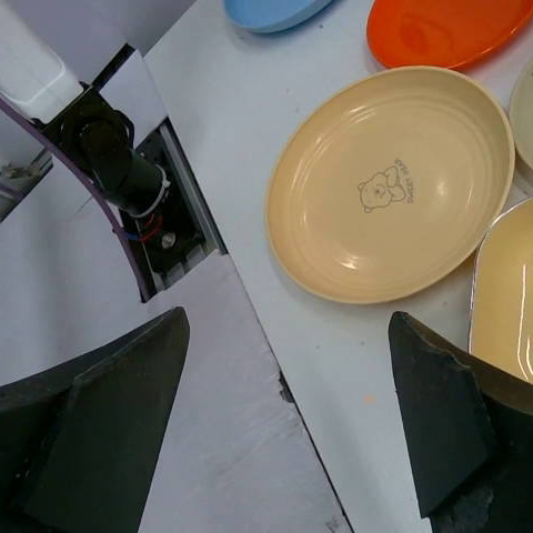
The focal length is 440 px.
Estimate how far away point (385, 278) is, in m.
0.32
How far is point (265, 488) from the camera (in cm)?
32.8
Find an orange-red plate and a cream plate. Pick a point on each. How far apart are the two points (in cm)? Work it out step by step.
Orange-red plate: pixel (452, 33), depth: about 36.1 cm
Cream plate: pixel (390, 183), depth: about 35.0 cm
Offset in the image plane: about 14.0 cm
Depth offset = 36.1 - 35.0 = 1.1 cm
Distance = sqrt(offset in the image plane^2 + depth offset^2) = sqrt(14.0^2 + 1.1^2) = 14.0 cm
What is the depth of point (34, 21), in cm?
59.9
